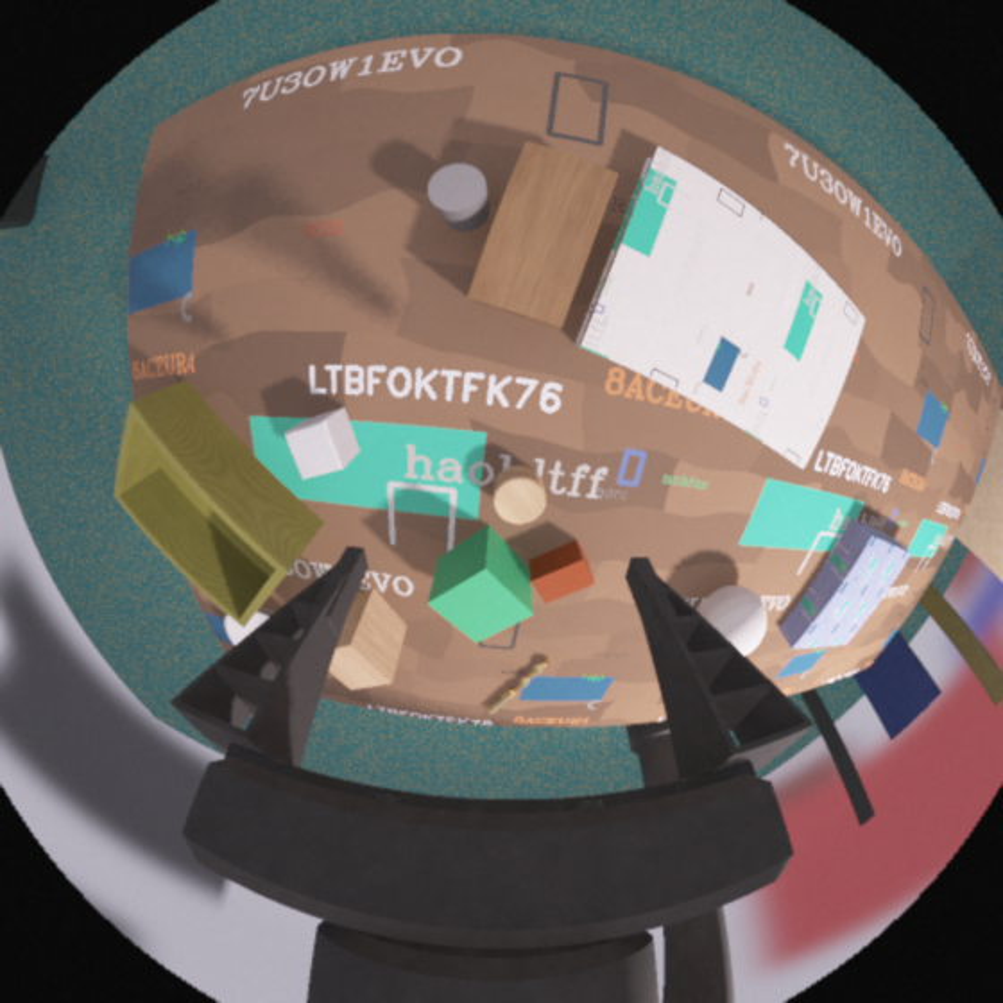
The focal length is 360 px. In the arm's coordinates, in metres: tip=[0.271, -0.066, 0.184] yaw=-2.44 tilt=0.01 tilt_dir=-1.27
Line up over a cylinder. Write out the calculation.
Cylinder: at (518, 495)
Going straight down, the gripper lands at: (500, 456)
Offset right in the image: about 0.011 m
Offset up in the image: about -0.016 m
Image right, in the arm's axes = (cos(yaw), sin(yaw)) = (cos(-2.44), sin(-2.44)) = (-0.764, -0.645)
Image up, in the arm's axes = (-sin(yaw), cos(yaw)) = (0.645, -0.764)
Move = offset right * image right + offset up * image up = 0.011 * (-0.764, -0.645) + (-0.016) * (0.645, -0.764) = (-0.019, 0.005) m
New position = tip + move = (0.271, -0.066) + (-0.019, 0.005) = (0.252, -0.061) m
Length of the move = sqrt((-0.019)^2 + 0.005^2) = 0.01965 m
Lined up to begin with (within 0.02 m)? 0.01965 < 0.02, so yes
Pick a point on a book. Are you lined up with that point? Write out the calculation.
Book: at (722, 308)
Going straight down, the gripper lands at: (500, 456)
Offset right in the image: about 0.126 m
Offset up in the image: about 0.110 m
Image right, in the arm's axes = (cos(yaw), sin(yaw)) = (cos(-2.44), sin(-2.44)) = (-0.764, -0.645)
Image up, in the arm's axes = (-sin(yaw), cos(yaw)) = (0.645, -0.764)
Move = offset right * image right + offset up * image up = 0.126 * (-0.764, -0.645) + 0.110 * (0.645, -0.764) = (-0.025, -0.165) m
New position = tip + move = (0.271, -0.066) + (-0.025, -0.165) = (0.246, -0.231) m
Length of the move = sqrt((-0.025)^2 + (-0.165)^2) = 0.167 m
Lined up (within 0.02 m)? 0.167 >= 0.02, so no
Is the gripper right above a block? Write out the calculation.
Block: at (482, 586)
Going straight down, the gripper lands at: (500, 456)
Offset right in the image: about -0.008 m
Offset up in the image: about -0.065 m
Image right, in the arm's axes = (cos(yaw), sin(yaw)) = (cos(-2.44), sin(-2.44)) = (-0.764, -0.645)
Image up, in the arm's axes = (-sin(yaw), cos(yaw)) = (0.645, -0.764)
Move = offset right * image right + offset up * image up = -0.008 * (-0.764, -0.645) + (-0.065) * (0.645, -0.764) = (-0.036, 0.055) m
New position = tip + move = (0.271, -0.066) + (-0.036, 0.055) = (0.235, -0.011) m
Length of the move = sqrt((-0.036)^2 + 0.055^2) = 0.066 m
Lined up (within 0.02 m)? 0.066 >= 0.02, so no
